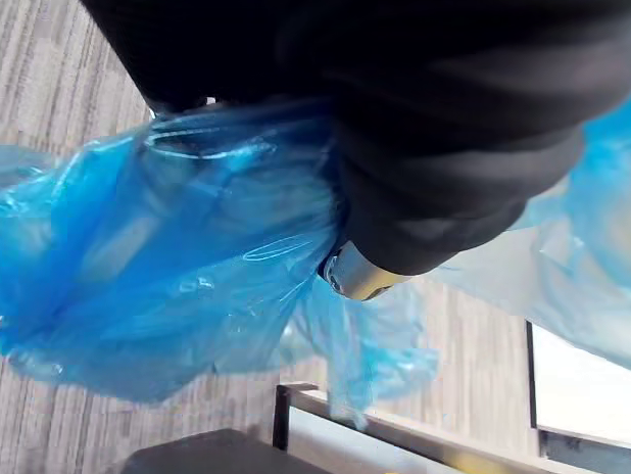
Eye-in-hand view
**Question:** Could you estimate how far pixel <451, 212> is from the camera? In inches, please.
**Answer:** The camera is 2.8 inches from pixel <451, 212>.

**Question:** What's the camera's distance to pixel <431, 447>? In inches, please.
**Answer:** It's about 19.3 inches away.

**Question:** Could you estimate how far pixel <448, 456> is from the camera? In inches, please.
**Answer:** 18.5 inches from the camera.

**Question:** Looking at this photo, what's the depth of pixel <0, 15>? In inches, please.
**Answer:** It's about 19.3 inches away.

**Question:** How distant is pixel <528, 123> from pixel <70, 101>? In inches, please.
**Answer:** Straight line: 27.6 inches.

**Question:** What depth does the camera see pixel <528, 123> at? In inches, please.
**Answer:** About 2.2 inches from the camera.

